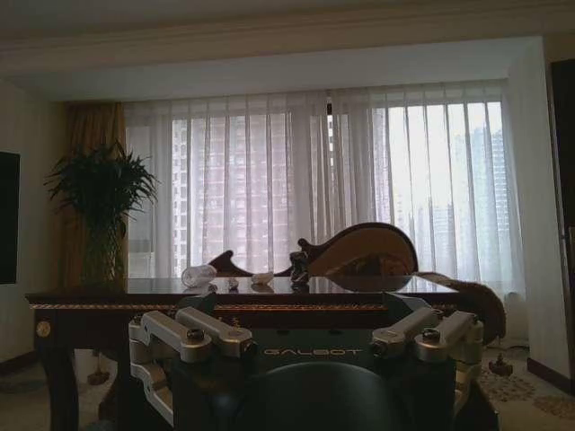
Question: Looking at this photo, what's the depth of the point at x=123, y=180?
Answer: 257.2 centimetres

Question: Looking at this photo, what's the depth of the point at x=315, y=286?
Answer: 100.4 centimetres

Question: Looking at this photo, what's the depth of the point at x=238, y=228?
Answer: 319.6 centimetres

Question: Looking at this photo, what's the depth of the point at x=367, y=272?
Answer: 220.7 centimetres

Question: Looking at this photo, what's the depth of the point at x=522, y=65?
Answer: 242.0 centimetres

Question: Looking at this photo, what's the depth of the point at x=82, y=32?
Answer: 244.7 centimetres

